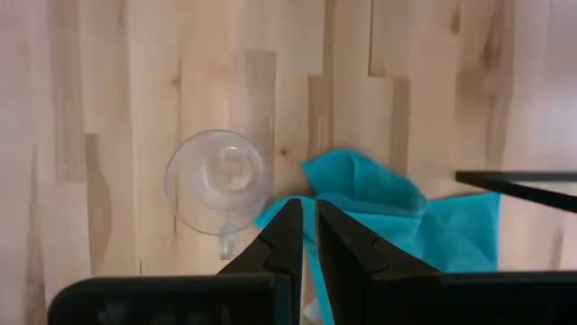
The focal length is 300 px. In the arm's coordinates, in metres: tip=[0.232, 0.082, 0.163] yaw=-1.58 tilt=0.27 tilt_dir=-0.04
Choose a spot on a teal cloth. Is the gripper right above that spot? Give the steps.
Teal cloth: pixel (397, 212)
Going straight down, the gripper lands at: (296, 164)
Offset right in the picture: about 0.085 m
Offset up in the picture: about -0.037 m
Picture right, in the arm's axes = (cos(yaw), sin(yaw)) = (cos(-1.58), sin(-1.58)) = (-0.009, -1.000)
Picture up, in the arm's axes = (-sin(yaw), cos(yaw)) = (1.000, -0.009)
Move = offset right * picture right + offset up * picture up = 0.085 * (-0.009, -1.000) + (-0.037) * (1.000, -0.009) = (-0.038, -0.085) m
Goal = tip + move = (0.232, 0.082) + (-0.038, -0.085) = (0.194, -0.003) m
Length of the move = sqrt((-0.038)^2 + (-0.085)^2) = 0.093 m
Lined up (within 0.02 m)? 0.093 >= 0.02, so no
